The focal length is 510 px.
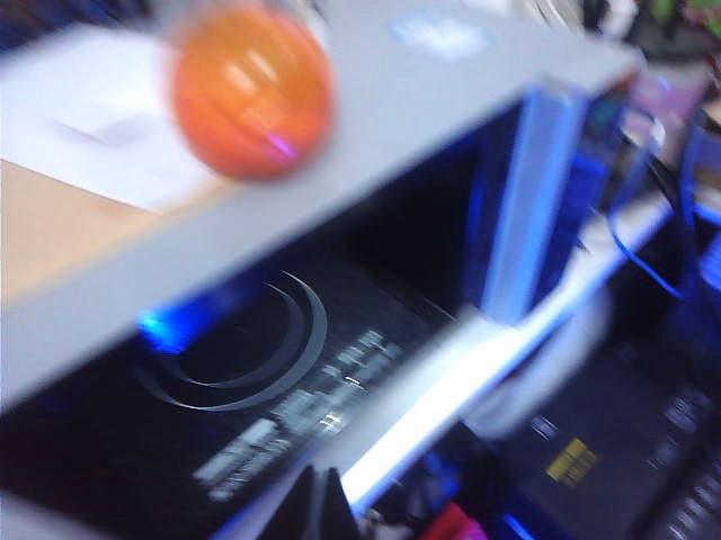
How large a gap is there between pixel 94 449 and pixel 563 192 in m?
0.40

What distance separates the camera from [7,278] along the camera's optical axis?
210 mm

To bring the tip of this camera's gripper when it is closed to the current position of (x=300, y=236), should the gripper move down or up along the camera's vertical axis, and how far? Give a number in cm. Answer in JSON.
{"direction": "up", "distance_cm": 5.4}

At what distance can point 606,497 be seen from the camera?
623mm

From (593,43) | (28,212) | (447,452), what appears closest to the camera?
(28,212)

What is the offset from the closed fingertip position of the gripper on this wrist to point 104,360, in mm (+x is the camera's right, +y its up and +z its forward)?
(-89, 5, 95)

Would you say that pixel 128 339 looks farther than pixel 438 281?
No

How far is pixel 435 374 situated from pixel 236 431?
187 millimetres

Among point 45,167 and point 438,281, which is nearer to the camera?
point 45,167

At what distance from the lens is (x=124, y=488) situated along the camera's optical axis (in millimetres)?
363

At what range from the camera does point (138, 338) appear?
19.7 centimetres

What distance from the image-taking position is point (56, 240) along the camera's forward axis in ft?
0.74

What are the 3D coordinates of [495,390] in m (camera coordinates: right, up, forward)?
(0.171, -0.164, 0.702)

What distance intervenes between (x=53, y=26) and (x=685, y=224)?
0.75 m

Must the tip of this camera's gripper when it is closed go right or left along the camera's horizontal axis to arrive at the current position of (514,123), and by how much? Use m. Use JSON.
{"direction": "right", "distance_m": 0.106}

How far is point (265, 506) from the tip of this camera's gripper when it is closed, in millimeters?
327

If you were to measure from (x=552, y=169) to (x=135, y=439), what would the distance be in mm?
364

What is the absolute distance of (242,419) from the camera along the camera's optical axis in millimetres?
400

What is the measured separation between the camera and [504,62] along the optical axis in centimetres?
34.2

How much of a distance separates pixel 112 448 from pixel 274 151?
28.7 cm

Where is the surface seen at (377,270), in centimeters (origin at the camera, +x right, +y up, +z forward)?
(0.8, 0.1, 50.9)

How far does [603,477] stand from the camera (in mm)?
639

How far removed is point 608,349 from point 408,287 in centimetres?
43.8

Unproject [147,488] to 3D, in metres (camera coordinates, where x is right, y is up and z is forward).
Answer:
(-0.157, -0.154, 0.363)

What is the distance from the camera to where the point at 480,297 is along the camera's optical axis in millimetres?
486

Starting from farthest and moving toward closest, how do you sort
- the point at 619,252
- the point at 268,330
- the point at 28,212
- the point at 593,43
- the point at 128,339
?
the point at 619,252
the point at 268,330
the point at 593,43
the point at 28,212
the point at 128,339

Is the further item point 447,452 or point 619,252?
point 447,452
